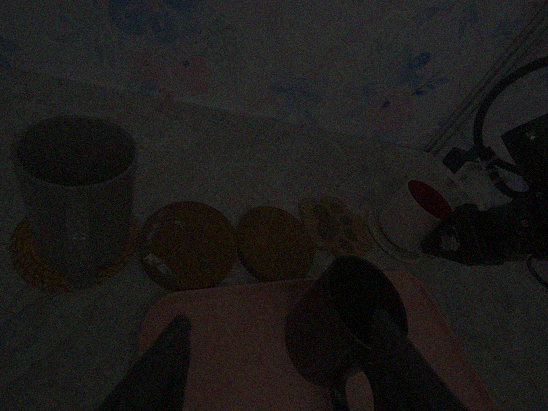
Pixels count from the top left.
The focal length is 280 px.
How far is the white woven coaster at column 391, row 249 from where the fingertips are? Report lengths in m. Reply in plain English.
Distance is 0.406 meters.

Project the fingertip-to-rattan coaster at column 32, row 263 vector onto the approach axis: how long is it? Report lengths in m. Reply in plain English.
0.132 meters along the approach axis.

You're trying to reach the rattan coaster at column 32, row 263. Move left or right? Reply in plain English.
My answer: left.

